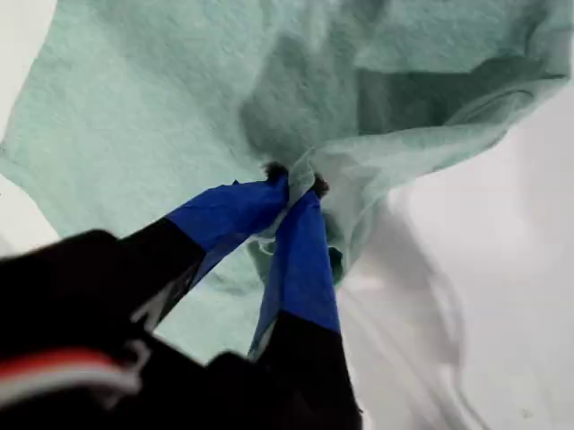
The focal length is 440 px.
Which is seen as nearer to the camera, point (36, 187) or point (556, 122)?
point (556, 122)

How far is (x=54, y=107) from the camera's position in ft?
1.016

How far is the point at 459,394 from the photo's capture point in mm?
283

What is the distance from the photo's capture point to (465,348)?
269mm

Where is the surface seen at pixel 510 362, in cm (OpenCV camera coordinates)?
(13.3, 8.7, 26.2)

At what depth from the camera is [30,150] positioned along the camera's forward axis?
0.339 meters

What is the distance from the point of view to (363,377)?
1.006 feet

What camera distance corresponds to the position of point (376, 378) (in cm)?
30.3

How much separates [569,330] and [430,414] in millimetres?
107

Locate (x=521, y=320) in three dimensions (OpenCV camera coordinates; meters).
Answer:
(0.133, 0.059, 0.250)

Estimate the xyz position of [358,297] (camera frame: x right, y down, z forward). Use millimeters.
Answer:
(48, 54, 284)

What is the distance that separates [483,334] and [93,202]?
0.923ft

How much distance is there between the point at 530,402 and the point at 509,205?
129mm

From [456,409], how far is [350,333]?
0.083 m

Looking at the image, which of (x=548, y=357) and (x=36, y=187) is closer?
(x=548, y=357)

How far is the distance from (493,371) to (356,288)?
0.094 meters

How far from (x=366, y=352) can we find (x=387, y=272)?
6.5 centimetres

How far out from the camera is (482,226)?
0.236 metres

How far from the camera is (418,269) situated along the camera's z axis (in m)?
0.261

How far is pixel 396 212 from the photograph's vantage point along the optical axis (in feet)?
0.817
